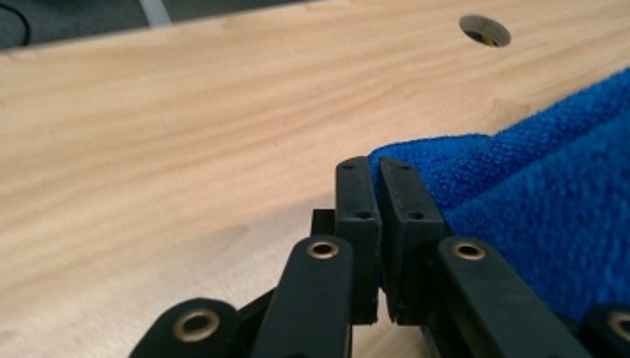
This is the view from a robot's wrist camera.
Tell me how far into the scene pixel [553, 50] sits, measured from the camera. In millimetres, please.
337 millimetres.

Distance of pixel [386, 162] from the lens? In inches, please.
4.3 inches.

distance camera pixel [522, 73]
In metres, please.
0.310 metres.

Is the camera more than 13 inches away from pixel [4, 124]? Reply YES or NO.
NO.

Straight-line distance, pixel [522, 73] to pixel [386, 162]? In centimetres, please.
26.6 centimetres.

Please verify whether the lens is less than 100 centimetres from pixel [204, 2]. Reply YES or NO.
NO.

